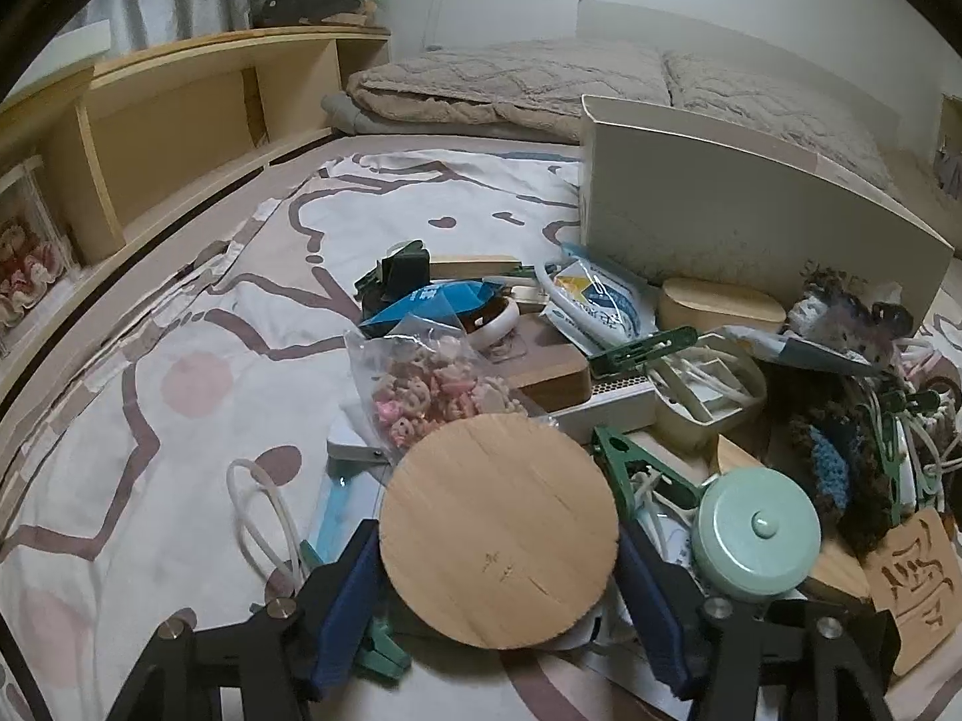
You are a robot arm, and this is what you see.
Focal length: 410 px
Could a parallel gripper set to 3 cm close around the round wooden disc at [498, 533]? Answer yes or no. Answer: no
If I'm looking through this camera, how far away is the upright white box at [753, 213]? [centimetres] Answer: 18
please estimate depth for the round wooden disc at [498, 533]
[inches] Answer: 4
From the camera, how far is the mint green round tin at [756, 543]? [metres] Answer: 0.11
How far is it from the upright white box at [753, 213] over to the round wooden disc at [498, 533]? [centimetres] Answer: 22
